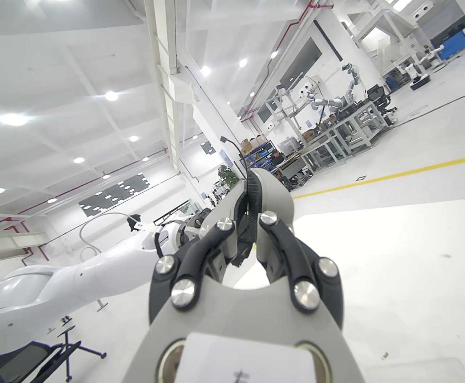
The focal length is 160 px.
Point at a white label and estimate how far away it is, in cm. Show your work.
Location: (210, 358)
Edge pixels: (181, 357), (312, 357)
Apparent size = 312 - 181 = 131 px
True size ≈ 3.5 cm
Depth = focal length * true size / apparent size = 160 * 3.5 / 131 = 4.3 cm
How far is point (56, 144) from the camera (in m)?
3.597
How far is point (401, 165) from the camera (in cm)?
210.7
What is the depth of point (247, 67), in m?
4.756
